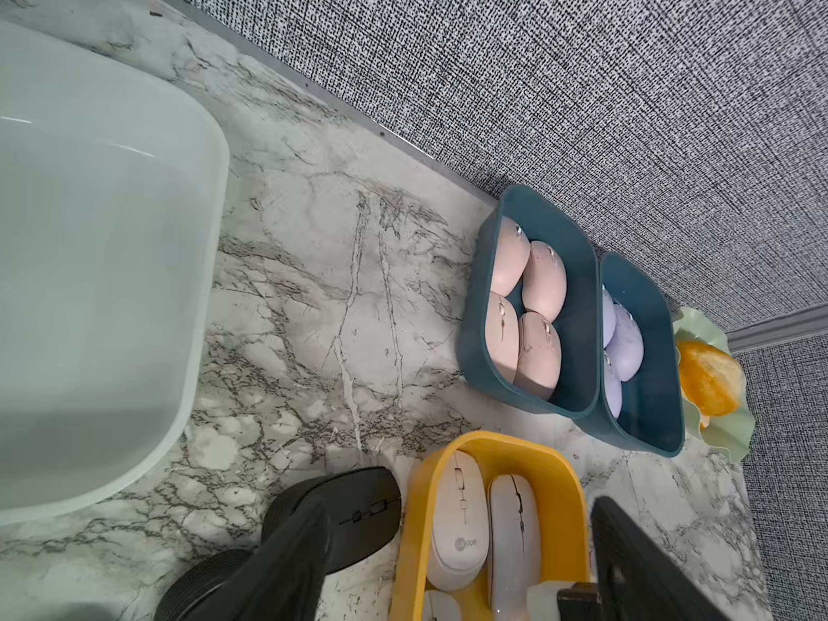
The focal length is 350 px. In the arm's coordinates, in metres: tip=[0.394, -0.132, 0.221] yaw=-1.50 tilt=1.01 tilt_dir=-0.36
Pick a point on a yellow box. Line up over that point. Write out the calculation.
Yellow box: at (503, 454)
Where the gripper would land: (297, 491)
Gap right in the picture ≈ 0.163 m
Gap up in the picture ≈ 0.027 m
Picture right, in the arm's axes = (cos(yaw), sin(yaw)) = (cos(-1.50), sin(-1.50)) = (0.071, -0.997)
Picture up, in the arm's axes = (-sin(yaw), cos(yaw)) = (0.997, 0.071)
Move = gap right × picture right + gap up × picture up = 0.163 × (0.071, -0.997) + 0.027 × (0.997, 0.071) = (0.038, -0.161) m
New position = tip + move = (0.394, -0.132) + (0.038, -0.161) = (0.432, -0.293) m
Length of the move = √(0.038² + (-0.161)²) = 0.165 m
Lined up to begin with (within 0.02 m)? 0.165 ≥ 0.02, so no
